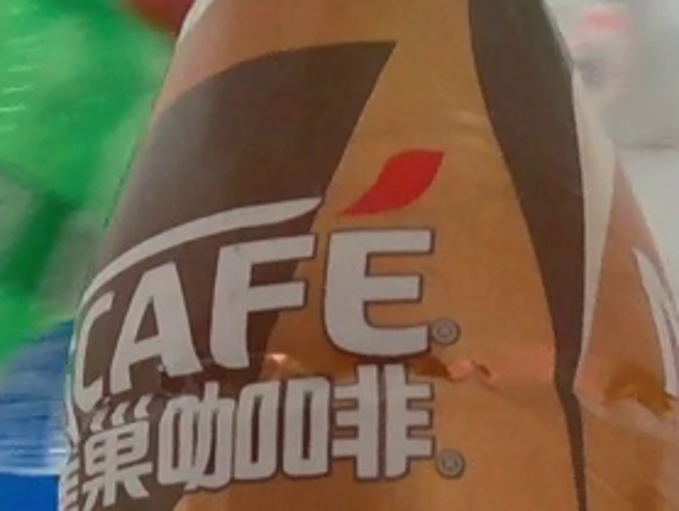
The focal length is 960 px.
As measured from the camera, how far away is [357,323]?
71 millimetres

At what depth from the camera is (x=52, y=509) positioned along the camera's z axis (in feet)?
0.610

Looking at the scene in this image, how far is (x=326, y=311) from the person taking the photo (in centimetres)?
7.1

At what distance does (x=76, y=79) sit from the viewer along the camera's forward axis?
28.7 cm

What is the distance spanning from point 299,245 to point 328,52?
0.019 m

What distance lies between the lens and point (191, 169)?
0.270ft

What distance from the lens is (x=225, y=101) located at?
8.5 cm

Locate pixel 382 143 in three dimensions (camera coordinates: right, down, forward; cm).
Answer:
(0.3, -0.9, 7.8)

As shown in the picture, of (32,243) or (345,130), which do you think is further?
(32,243)

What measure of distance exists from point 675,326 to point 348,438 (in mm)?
34

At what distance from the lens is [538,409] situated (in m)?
0.070

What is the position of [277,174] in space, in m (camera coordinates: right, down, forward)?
(-0.005, -0.006, 0.078)

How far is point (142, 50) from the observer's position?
1.000 feet

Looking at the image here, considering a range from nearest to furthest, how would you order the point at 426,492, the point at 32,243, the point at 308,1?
the point at 426,492
the point at 308,1
the point at 32,243

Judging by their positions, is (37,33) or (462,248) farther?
(37,33)

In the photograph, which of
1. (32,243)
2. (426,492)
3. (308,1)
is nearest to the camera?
(426,492)

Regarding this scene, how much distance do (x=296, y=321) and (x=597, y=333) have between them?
2.4cm

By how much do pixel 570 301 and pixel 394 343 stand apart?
0.015 metres

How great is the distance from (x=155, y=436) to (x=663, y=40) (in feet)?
0.665

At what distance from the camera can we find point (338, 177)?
0.251ft

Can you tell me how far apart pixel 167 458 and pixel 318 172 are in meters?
0.025

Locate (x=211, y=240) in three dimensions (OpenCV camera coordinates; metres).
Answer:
(-0.010, -0.001, 0.077)
